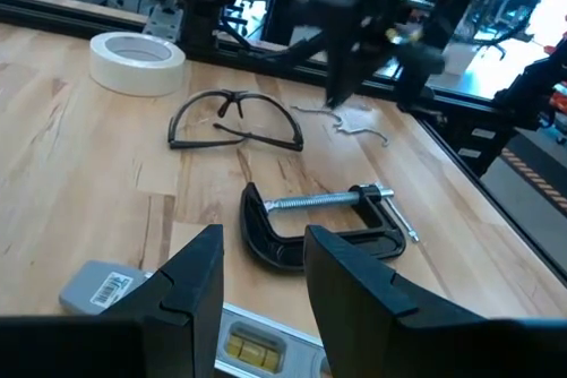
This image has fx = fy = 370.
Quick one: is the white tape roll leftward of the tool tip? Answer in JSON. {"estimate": true}
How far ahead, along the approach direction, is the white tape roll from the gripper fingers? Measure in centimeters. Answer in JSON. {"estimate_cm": 34.9}
